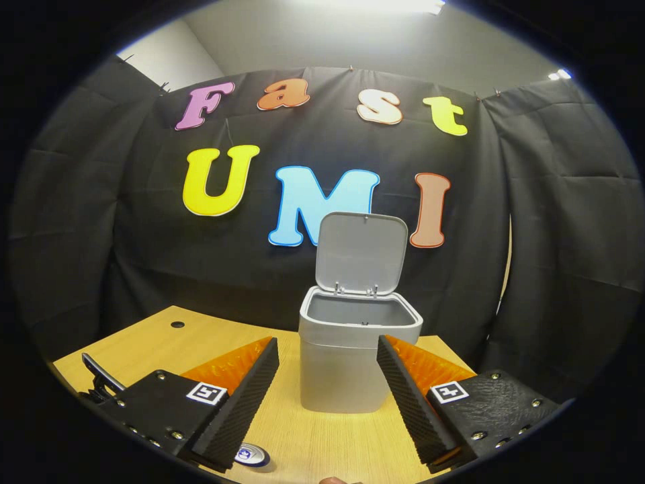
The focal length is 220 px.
depth from camera for the surface at (211, 315)
Use centimeters. Return JSON.
Answer:
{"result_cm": 72.7}
How far is the surface at (459, 137) from where the picture was taken (centimeters)? Return JSON.
Answer:
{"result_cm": 64.9}
how far the surface at (211, 315) from the surface at (290, 250)
Use centimeters. Return JSON.
Answer:
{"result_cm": 45.6}
